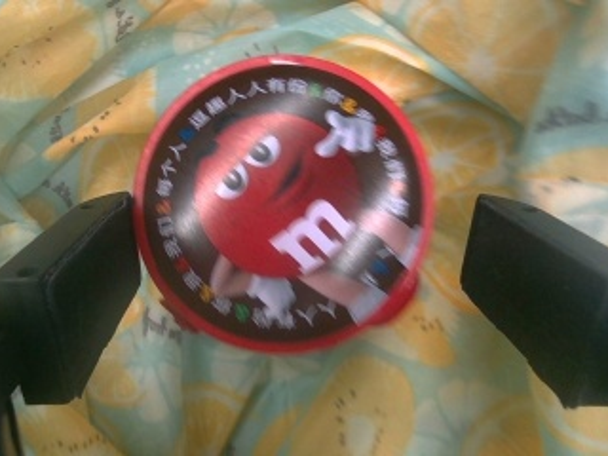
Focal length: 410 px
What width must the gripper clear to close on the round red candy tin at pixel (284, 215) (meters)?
0.059 meters.
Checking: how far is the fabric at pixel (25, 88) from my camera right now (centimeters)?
13.2 centimeters.
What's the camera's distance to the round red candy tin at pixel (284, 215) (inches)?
3.0 inches.
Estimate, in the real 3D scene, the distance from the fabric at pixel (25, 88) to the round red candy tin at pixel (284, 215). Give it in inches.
4.2 inches.
